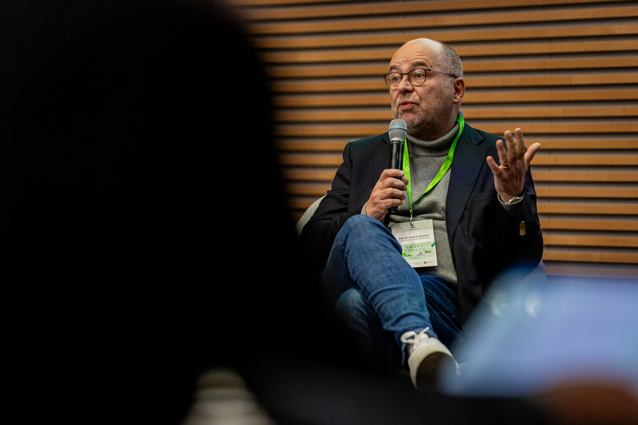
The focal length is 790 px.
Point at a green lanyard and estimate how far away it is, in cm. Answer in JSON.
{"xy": [441, 169], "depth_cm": 210.9}
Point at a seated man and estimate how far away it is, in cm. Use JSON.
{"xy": [428, 215], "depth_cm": 205.4}
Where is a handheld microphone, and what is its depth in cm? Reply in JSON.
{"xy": [397, 147], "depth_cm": 196.9}
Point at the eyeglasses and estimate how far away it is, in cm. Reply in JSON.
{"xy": [411, 78], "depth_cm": 225.4}
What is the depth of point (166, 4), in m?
1.014
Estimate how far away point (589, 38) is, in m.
3.004
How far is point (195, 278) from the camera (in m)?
1.055
